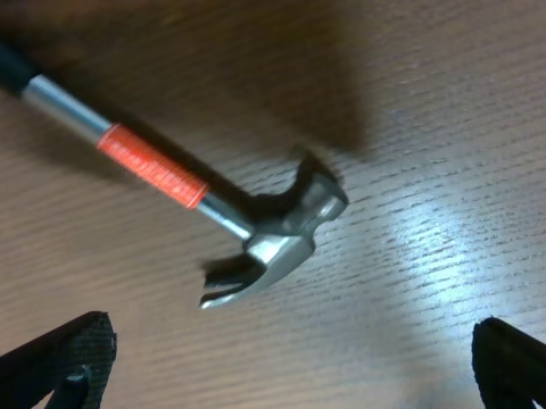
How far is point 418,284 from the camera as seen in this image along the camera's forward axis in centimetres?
15.1

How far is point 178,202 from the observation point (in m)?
0.139

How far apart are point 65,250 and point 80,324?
7.5cm

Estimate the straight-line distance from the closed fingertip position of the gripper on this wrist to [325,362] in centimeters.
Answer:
8.9

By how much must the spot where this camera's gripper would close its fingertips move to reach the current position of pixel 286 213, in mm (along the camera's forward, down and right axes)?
(37, -31, 0)

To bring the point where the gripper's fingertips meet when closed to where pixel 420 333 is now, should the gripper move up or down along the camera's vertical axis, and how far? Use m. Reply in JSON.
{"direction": "down", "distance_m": 0.024}

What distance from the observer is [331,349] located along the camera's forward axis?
16.8cm

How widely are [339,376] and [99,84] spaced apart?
0.159 meters

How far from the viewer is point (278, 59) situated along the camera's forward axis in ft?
0.378

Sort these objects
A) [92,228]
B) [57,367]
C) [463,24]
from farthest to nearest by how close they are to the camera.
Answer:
[92,228]
[463,24]
[57,367]

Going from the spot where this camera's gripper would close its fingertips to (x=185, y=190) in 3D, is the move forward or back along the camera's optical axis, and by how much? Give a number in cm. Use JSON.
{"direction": "forward", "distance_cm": 2.6}

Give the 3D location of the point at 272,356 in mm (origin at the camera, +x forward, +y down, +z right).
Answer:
(170, 70, 0)

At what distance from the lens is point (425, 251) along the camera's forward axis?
0.144 meters

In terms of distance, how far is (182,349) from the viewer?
17.0cm

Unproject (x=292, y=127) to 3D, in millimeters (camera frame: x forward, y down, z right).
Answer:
(124, -26, 7)

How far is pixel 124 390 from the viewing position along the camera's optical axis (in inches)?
7.20

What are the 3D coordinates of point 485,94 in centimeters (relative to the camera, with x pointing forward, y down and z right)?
(11.7, -3.6, 7.0)

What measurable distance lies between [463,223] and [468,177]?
19 millimetres

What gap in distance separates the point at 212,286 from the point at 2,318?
0.096 metres

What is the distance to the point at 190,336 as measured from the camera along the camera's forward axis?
167 mm

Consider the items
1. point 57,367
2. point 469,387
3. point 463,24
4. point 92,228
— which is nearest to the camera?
point 57,367

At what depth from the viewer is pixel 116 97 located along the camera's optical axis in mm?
122

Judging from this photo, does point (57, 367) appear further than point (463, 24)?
No

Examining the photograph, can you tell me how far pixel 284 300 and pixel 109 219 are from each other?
0.076 m

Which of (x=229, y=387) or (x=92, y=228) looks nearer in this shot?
(x=92, y=228)

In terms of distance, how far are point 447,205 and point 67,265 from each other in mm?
150

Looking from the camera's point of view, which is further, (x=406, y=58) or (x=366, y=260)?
(x=366, y=260)
